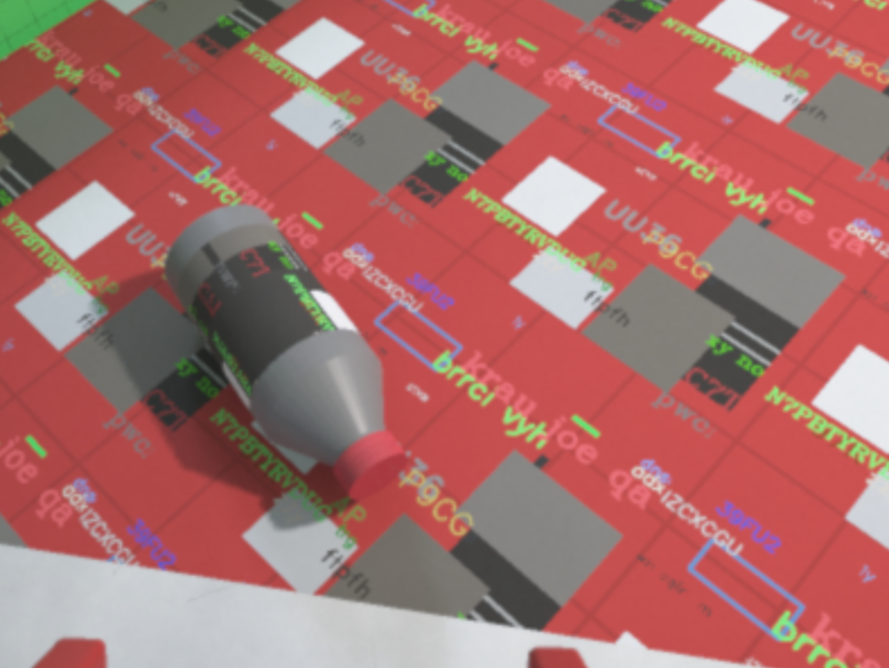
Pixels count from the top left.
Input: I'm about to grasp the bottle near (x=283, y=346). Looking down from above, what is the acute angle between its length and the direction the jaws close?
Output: 56 deg.
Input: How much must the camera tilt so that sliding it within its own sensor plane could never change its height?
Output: 32 deg.
